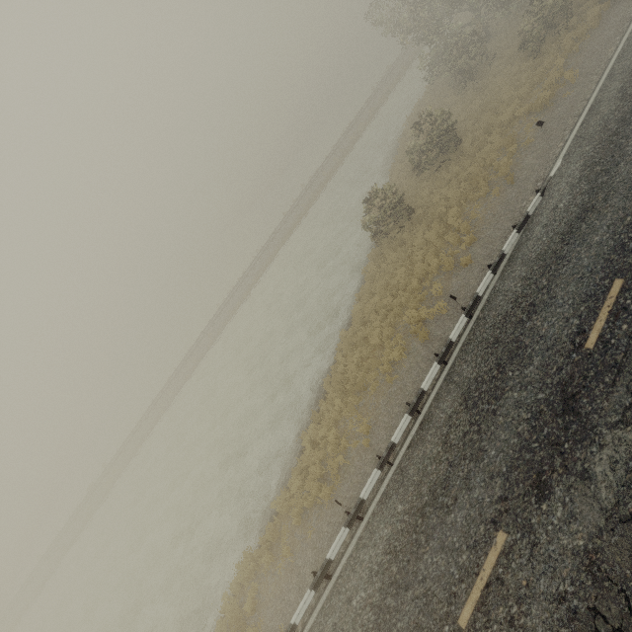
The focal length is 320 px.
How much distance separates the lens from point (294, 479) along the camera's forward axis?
45.3 feet

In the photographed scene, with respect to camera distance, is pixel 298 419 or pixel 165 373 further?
pixel 165 373

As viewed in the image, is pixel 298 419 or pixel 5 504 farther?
pixel 5 504

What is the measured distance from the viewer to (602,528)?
21.0ft

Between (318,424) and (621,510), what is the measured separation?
10811 mm

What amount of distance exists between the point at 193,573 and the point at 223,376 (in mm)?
15017

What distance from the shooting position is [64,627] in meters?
24.4

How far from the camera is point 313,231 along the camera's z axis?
32875mm

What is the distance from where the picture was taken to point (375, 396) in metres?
13.3

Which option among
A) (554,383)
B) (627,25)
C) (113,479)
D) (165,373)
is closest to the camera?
(554,383)

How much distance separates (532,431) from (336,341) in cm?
1108

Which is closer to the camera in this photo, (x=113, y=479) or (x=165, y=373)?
(x=113, y=479)

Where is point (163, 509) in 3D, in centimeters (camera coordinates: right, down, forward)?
(-1125, 1423, 2330)

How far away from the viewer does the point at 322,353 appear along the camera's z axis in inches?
738

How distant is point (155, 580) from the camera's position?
18750 mm

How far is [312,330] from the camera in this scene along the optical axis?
21.4m

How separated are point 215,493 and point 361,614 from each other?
42.4 ft

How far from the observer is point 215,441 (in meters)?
23.0

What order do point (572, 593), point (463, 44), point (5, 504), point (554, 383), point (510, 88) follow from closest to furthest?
point (572, 593) → point (554, 383) → point (510, 88) → point (463, 44) → point (5, 504)
